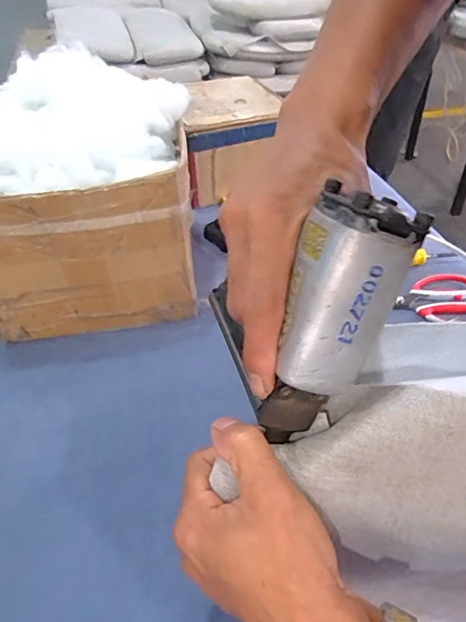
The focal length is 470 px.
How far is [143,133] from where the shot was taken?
1.782 ft

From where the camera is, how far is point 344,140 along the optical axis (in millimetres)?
255

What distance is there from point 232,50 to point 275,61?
158mm

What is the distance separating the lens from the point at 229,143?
0.757 meters

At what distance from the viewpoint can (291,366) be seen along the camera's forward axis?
0.702 ft

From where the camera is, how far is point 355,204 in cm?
19.1

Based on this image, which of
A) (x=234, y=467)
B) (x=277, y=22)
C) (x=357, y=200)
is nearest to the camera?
(x=357, y=200)

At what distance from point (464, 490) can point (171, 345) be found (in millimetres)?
390

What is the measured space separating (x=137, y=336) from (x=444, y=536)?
0.419 meters

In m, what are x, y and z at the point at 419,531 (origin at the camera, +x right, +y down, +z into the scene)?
(0.102, 0.121, 0.244)

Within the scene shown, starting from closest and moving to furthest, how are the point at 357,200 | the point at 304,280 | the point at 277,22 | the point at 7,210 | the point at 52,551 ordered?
the point at 357,200 < the point at 304,280 < the point at 52,551 < the point at 7,210 < the point at 277,22

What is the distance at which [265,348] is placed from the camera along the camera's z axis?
0.727 feet

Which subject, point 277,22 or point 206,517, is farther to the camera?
point 277,22

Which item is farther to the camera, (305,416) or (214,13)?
(214,13)

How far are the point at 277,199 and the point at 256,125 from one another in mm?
582

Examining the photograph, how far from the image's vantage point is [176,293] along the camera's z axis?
574mm

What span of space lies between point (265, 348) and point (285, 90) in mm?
1646

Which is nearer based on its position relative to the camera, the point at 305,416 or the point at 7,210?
the point at 305,416

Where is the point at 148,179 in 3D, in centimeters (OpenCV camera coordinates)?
(-8.0, -12.5, 46.6)

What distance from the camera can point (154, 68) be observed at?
1562 millimetres

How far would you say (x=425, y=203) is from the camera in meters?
2.564

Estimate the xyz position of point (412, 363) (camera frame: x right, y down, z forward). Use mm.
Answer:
(116, 34, 295)

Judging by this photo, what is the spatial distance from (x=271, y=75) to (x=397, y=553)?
1.676 metres
